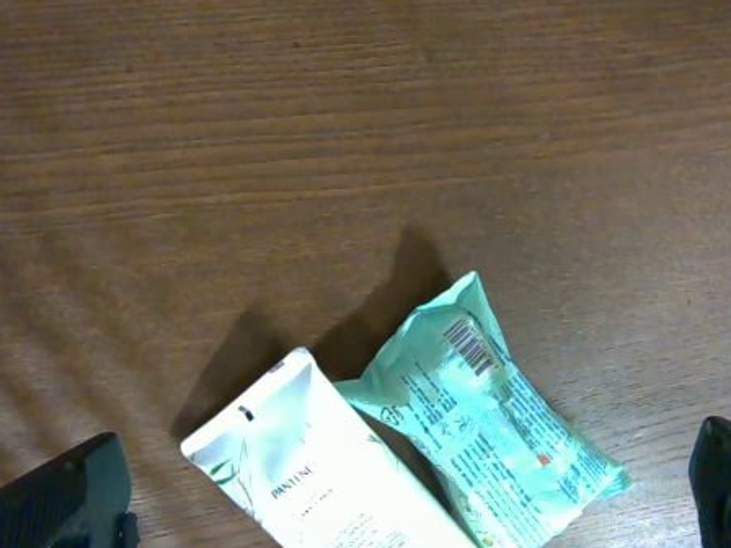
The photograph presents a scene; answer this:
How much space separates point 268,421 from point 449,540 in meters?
0.09

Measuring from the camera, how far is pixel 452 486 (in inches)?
8.42

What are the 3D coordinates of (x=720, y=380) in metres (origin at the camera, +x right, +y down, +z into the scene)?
(0.184, 0.055, 0.262)

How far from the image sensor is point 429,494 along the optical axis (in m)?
0.22

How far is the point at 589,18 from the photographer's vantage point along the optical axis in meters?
0.23

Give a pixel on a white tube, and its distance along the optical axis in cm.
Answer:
(315,478), 21.9 cm

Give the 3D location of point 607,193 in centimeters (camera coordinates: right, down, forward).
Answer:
(11.4, -3.8, 24.2)

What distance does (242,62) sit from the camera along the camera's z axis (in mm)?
220

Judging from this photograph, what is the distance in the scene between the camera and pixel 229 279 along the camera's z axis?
9.16 inches

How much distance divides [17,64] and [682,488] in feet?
1.20

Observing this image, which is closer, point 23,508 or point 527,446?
point 23,508

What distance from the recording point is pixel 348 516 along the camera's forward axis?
22.3cm

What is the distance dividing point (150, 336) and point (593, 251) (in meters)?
0.20

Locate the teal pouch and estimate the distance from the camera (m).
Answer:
(487, 411), 0.214 m

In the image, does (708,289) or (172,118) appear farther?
(708,289)

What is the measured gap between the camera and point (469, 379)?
21.4cm

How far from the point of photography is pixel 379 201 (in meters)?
0.23

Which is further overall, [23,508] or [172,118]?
[172,118]

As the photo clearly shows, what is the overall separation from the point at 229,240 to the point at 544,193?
0.14 m
